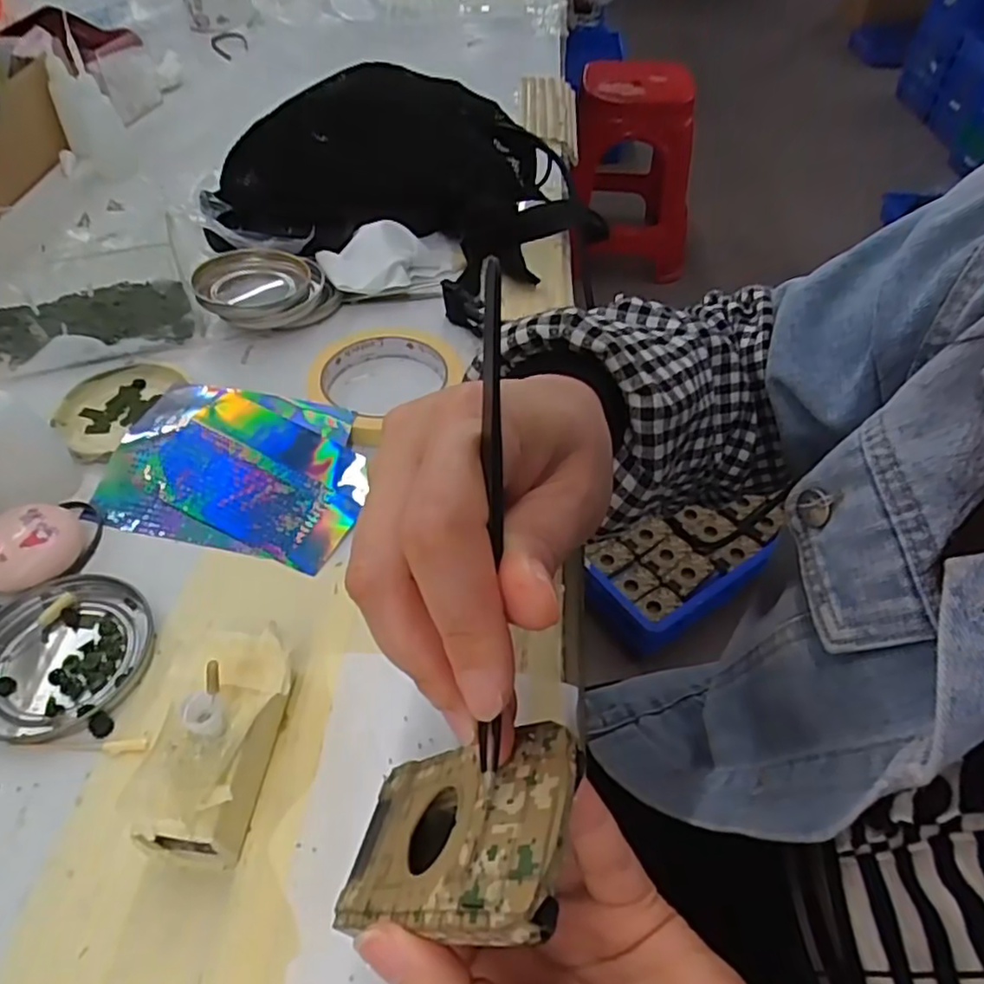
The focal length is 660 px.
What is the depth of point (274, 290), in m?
0.456
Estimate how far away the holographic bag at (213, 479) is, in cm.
37.2
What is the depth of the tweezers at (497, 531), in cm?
15.3
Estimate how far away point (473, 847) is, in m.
0.180
